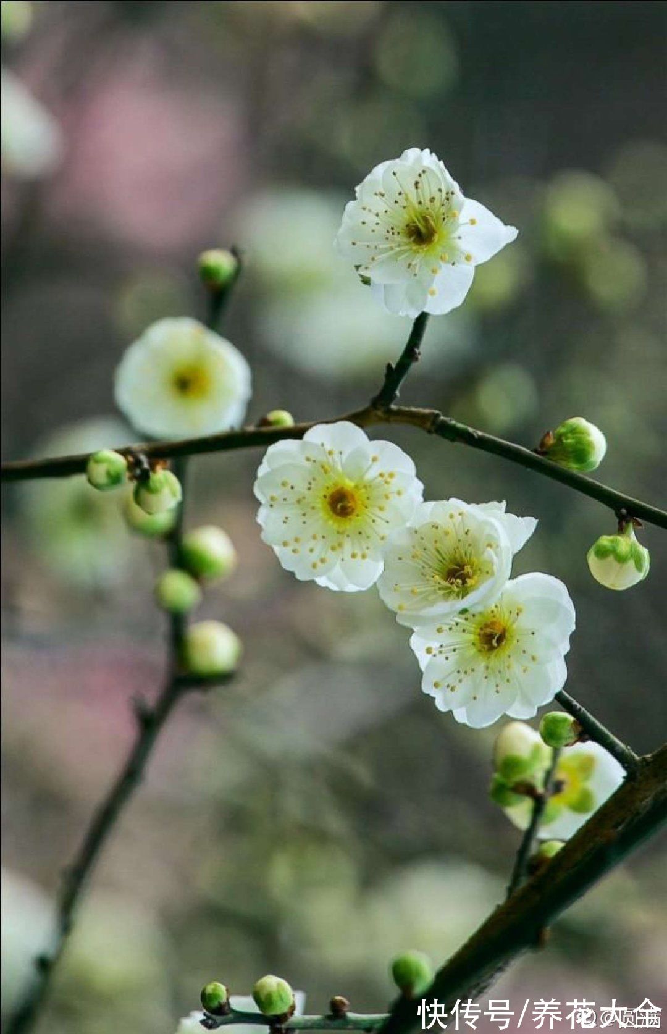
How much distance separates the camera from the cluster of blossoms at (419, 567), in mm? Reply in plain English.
The range from the camera to the cluster of blossoms at (419, 567) is 260 mm.

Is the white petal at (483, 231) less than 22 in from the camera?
Yes

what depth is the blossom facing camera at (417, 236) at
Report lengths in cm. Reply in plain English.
Measured from the camera, the blossom facing camera at (417, 236) is 27.3 cm away.

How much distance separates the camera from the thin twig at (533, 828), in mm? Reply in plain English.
Seen from the camera, the thin twig at (533, 828) lies at a depth of 262 mm.

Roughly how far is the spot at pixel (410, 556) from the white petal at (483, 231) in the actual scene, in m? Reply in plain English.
The actual distance between the spot at pixel (410, 556) and the white petal at (483, 231) is close to 0.049 m.

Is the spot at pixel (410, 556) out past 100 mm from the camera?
Yes

